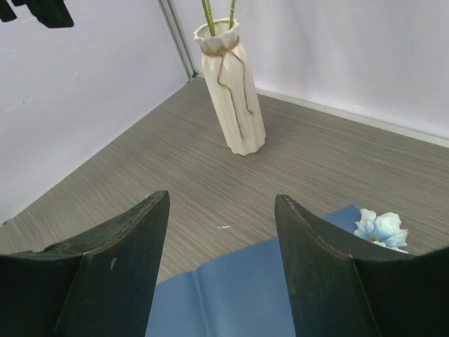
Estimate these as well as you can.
As seen in the frame, should the blue paper at 234,296 be carried up or down to reach the vase?
up

Can you tell me whether the twine is within 14 centimetres of the gripper's fingertips in a straight line?
No.

Quick check: is the end effector to the left of the blue paper at 234,296?
Yes.

Say the robot moves its gripper 1 centimetre forward in the direction it's pointing. Would the fingertips end up short of where they'd be level with the blue paper at 234,296?
Yes.

